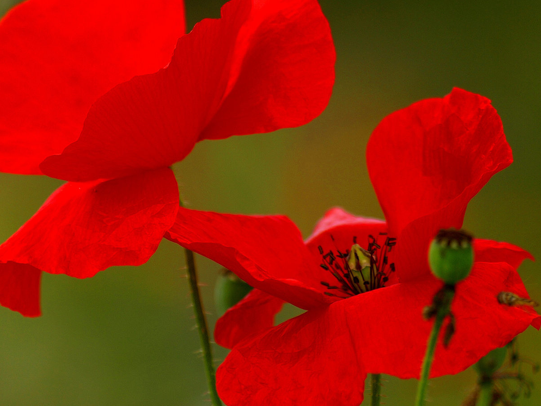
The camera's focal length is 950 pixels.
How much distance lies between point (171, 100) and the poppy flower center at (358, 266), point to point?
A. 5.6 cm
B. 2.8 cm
A
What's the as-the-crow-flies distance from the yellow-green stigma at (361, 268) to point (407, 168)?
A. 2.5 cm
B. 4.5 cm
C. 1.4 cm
A
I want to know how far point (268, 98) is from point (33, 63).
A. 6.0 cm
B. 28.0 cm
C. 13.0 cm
A
